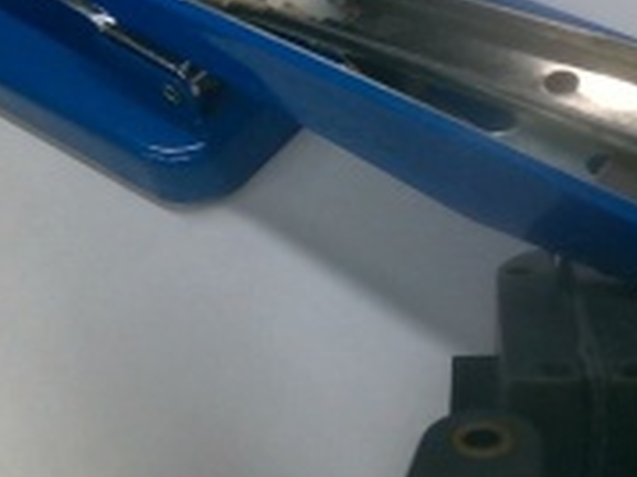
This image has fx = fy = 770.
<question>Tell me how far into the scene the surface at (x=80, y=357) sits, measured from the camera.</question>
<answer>The surface at (x=80, y=357) has a depth from the camera of 4.8 in.</answer>
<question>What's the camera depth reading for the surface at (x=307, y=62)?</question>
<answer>The estimated depth of the surface at (x=307, y=62) from the camera is 4.0 in.</answer>
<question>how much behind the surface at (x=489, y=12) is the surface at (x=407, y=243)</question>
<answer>The depth offset of the surface at (x=407, y=243) relative to the surface at (x=489, y=12) is 1.0 in.</answer>
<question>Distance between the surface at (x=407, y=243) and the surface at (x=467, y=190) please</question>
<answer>The surface at (x=407, y=243) and the surface at (x=467, y=190) are 1.1 in apart.</answer>
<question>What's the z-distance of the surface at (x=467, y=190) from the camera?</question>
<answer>The distance from the camera to the surface at (x=467, y=190) comes out to 3.8 in.</answer>
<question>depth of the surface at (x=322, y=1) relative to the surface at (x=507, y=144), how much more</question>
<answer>Relative to the surface at (x=507, y=144), the surface at (x=322, y=1) is further back by 0.9 in.</answer>
